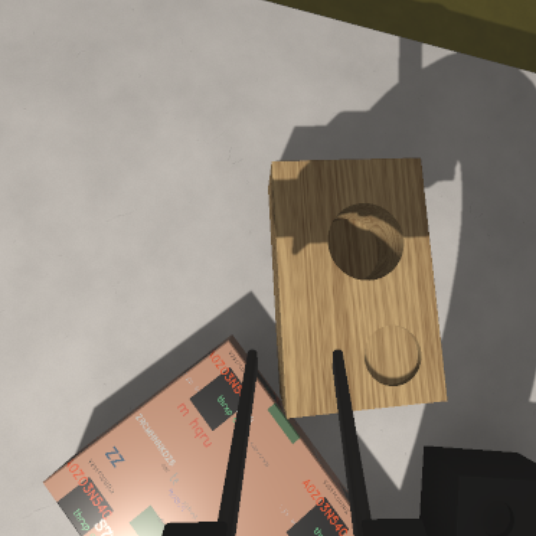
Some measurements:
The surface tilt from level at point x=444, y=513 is 90°.
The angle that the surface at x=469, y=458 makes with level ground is 90°.
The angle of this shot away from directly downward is 5°.
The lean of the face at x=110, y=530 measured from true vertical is 90°.
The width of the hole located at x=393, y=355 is 34 mm.
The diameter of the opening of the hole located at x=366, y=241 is 46 mm.
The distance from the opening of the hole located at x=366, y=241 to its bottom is 49 mm.
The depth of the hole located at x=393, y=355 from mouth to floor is 5 mm.
